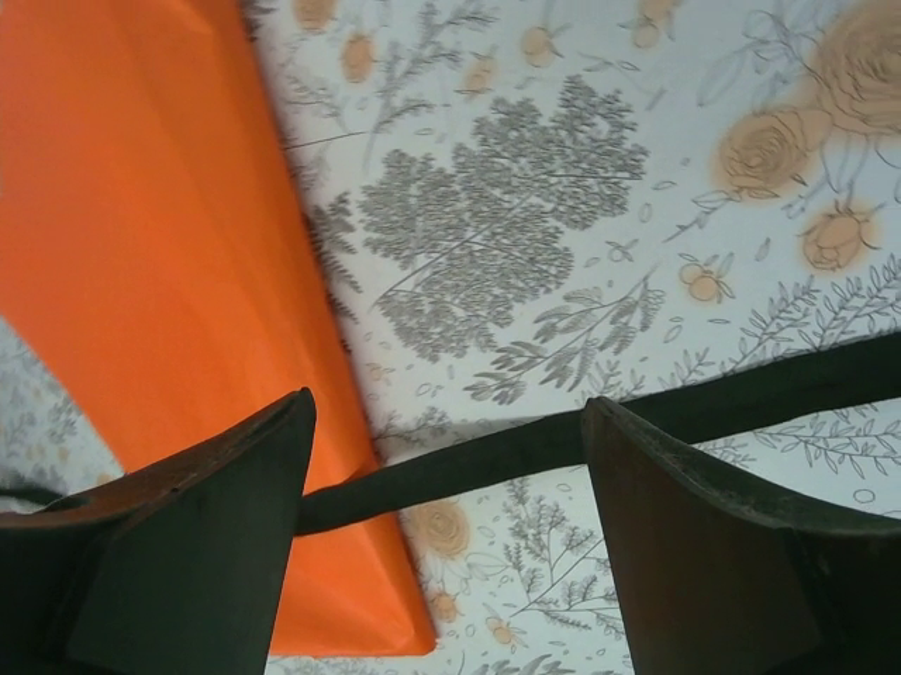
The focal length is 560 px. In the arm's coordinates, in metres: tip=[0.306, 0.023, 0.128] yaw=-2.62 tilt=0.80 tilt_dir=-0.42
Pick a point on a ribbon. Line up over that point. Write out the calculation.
Ribbon: at (477, 457)
Where the gripper would land: (585, 324)
Offset right in the picture: about -0.045 m
Offset up in the picture: about -0.071 m
Picture right, in the arm's axes = (cos(yaw), sin(yaw)) = (cos(-2.62), sin(-2.62)) = (-0.867, -0.498)
Picture up, in the arm's axes = (-sin(yaw), cos(yaw)) = (0.498, -0.867)
Move = offset right * picture right + offset up * picture up = -0.045 * (-0.867, -0.498) + (-0.071) * (0.498, -0.867) = (0.004, 0.084) m
Target = tip + move = (0.306, 0.023) + (0.004, 0.084) = (0.310, 0.107) m
Distance to move = sqrt(0.004^2 + 0.084^2) = 0.084 m
Lined up to begin with (within 0.02 m)? 0.084 >= 0.02, so no
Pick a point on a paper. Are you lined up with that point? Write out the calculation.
Paper: at (154, 281)
Where the gripper would land: (585, 324)
Offset right in the picture: about -0.233 m
Offset up in the picture: about 0.007 m
Picture right, in the arm's axes = (cos(yaw), sin(yaw)) = (cos(-2.62), sin(-2.62)) = (-0.867, -0.498)
Picture up, in the arm's axes = (-sin(yaw), cos(yaw)) = (0.498, -0.867)
Move = offset right * picture right + offset up * picture up = -0.233 * (-0.867, -0.498) + 0.007 * (0.498, -0.867) = (0.205, 0.110) m
Target = tip + move = (0.306, 0.023) + (0.205, 0.110) = (0.511, 0.133) m
Distance to move = sqrt(0.205^2 + 0.110^2) = 0.233 m
Lined up (within 0.02 m)? 0.233 >= 0.02, so no
